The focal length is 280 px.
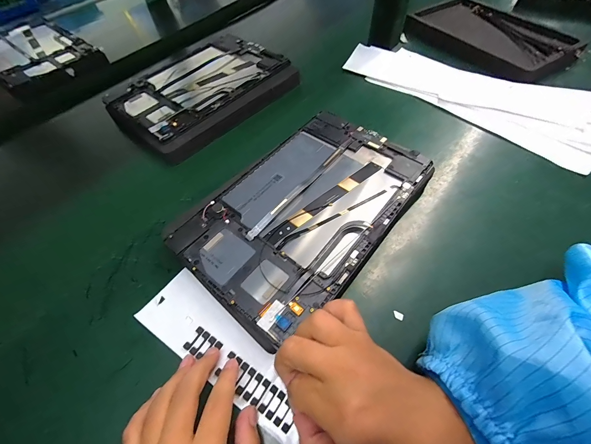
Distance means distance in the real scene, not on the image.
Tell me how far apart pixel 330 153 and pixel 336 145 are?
15 millimetres

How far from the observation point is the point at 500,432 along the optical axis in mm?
142

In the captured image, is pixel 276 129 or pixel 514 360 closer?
pixel 514 360

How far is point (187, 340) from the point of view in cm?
22.9

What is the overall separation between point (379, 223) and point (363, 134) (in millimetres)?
119

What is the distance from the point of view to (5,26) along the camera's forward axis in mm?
552

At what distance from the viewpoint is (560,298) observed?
0.534 ft

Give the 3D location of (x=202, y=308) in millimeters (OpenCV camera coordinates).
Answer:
(-81, 75, 245)

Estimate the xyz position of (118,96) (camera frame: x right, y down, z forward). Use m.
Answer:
(-0.246, -0.175, 0.397)

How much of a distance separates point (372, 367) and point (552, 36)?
61.7cm

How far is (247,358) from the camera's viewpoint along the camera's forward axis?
0.221 metres

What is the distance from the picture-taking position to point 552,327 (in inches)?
5.57

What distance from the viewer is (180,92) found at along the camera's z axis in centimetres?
39.9

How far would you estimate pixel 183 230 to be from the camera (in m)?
0.259

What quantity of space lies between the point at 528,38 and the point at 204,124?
1.779 ft

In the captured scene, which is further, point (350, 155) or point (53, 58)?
point (53, 58)

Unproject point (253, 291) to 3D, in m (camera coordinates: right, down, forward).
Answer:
(-0.034, 0.056, 0.225)

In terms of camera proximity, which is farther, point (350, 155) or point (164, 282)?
point (350, 155)

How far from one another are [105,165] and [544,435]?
0.956m

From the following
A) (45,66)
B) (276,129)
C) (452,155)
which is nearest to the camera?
(452,155)

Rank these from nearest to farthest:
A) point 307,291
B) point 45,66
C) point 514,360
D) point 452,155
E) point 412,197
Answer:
1. point 514,360
2. point 307,291
3. point 412,197
4. point 452,155
5. point 45,66

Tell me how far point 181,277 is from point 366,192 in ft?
0.643

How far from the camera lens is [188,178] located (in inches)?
13.84
